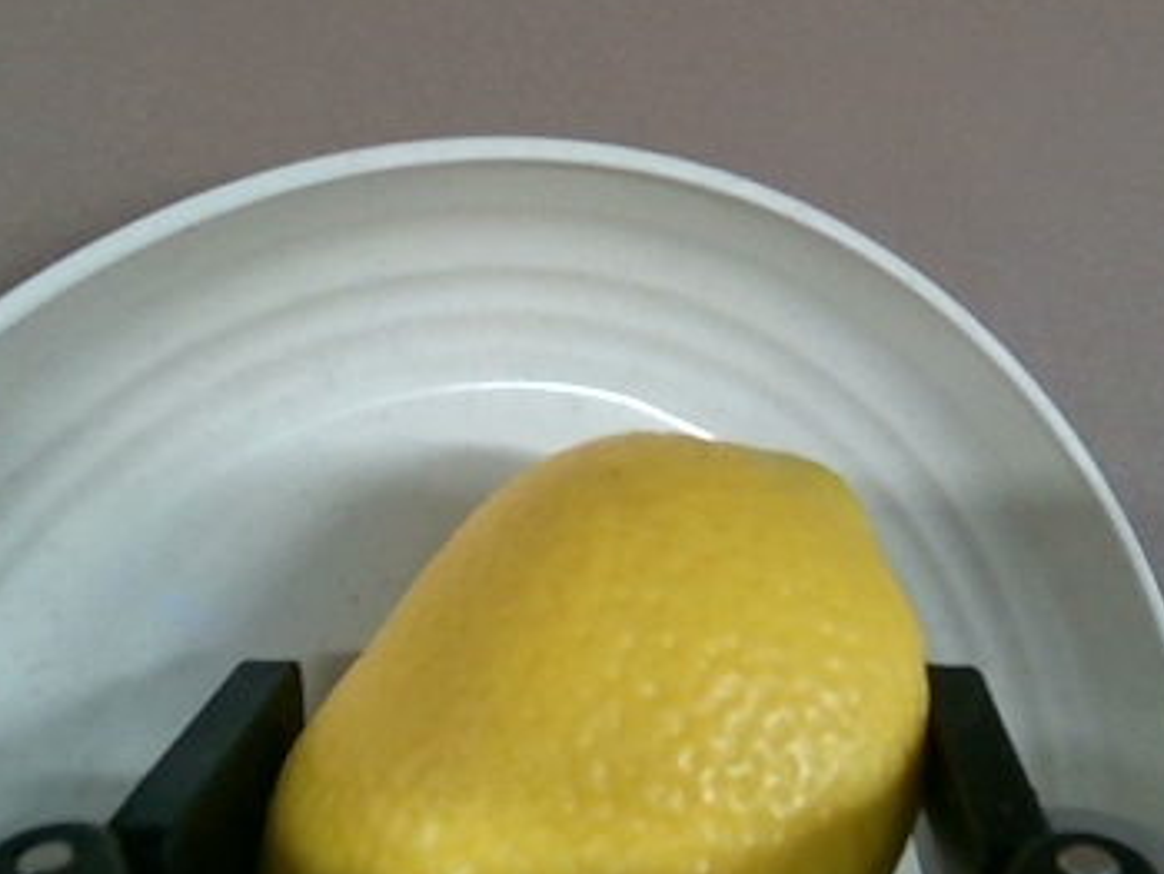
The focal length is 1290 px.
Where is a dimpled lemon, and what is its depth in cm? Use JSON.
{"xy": [593, 805], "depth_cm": 11.2}
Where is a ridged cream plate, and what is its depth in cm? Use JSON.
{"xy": [187, 463], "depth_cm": 15.5}
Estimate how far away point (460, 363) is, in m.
0.171
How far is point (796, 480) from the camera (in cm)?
14.5
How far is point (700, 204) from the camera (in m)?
0.170
